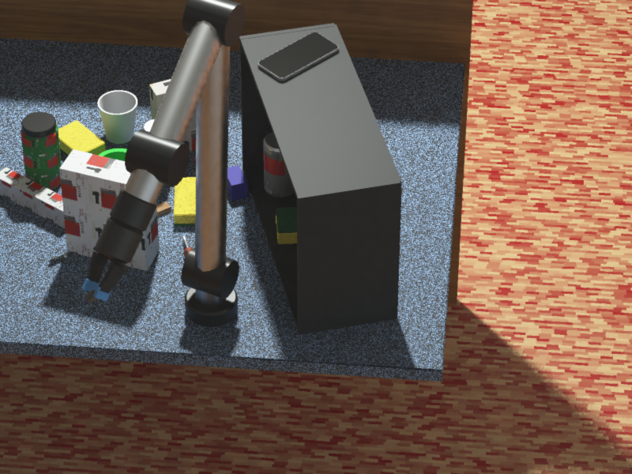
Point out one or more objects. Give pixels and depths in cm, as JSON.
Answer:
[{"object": "sponge", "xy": [79, 140], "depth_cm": 466.8}, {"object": "jar", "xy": [41, 149], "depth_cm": 452.2}]

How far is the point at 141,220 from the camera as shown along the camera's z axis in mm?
3817

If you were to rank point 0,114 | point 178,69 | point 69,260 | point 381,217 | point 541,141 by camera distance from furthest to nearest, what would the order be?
point 541,141
point 0,114
point 69,260
point 381,217
point 178,69

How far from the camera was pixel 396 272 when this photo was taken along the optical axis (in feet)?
13.927

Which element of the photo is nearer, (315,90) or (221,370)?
(315,90)

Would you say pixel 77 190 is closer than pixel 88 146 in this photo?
Yes

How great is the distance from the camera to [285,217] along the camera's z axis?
447.2 centimetres

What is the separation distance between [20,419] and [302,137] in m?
1.219

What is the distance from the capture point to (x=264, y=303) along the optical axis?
435.3cm

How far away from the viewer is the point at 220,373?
519.5cm

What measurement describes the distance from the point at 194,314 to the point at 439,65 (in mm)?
929

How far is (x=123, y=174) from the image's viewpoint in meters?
4.315

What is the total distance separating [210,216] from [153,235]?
27.3 centimetres

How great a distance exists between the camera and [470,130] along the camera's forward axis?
19.193 ft

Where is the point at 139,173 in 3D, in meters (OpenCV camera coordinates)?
(-0.287, -0.104, 3.812)

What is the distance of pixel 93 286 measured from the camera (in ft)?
12.675

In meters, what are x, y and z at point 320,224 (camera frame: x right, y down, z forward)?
(0.008, -0.022, 4.127)

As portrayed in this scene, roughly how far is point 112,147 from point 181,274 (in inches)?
20.94
